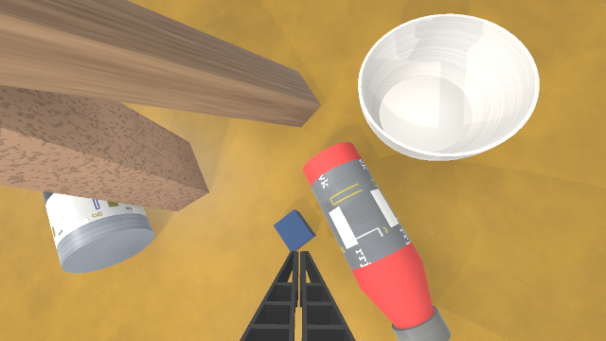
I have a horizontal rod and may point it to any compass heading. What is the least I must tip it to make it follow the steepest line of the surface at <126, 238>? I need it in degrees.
90
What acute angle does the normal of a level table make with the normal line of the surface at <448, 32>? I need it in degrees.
78
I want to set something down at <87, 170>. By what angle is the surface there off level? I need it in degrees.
90
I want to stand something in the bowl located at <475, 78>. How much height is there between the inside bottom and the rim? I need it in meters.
0.044
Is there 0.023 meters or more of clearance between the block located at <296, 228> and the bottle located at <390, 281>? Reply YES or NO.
NO
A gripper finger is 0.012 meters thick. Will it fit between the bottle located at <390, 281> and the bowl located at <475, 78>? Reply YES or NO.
YES
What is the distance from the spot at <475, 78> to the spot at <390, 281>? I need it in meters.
0.165
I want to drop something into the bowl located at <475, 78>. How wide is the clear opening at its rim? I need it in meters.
0.102
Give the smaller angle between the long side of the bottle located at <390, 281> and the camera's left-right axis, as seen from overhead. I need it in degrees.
65
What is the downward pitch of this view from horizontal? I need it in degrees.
70
